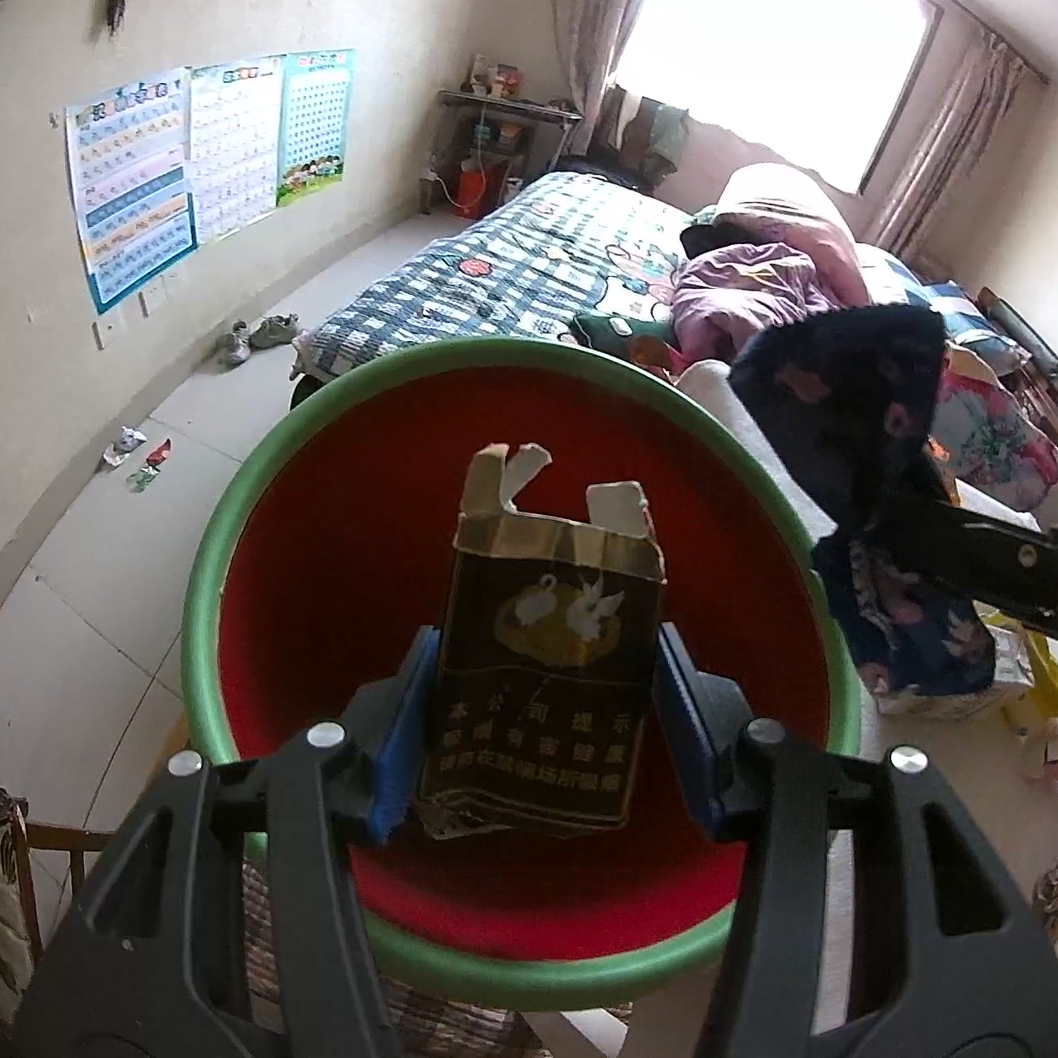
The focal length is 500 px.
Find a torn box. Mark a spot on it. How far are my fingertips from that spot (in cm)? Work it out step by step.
Where the fingertips would meet: at (548, 642), depth: about 13.1 cm
Torn box: at (541, 703), depth: about 9.7 cm
Ahead = object depth - fingertip depth = 9.7 - 13.1 = -3.4 cm
Right of the fingertips: about -0.1 cm
Down from the fingertips: about 0.4 cm
Total distance = sqrt(ahead^2 + right^2 + down^2) = sqrt((-3.4)^2 + (-0.1)^2 + 0.4^2) = 3.4 cm
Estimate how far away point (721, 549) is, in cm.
22.5
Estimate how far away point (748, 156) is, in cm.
200.1
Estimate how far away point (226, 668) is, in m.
0.118
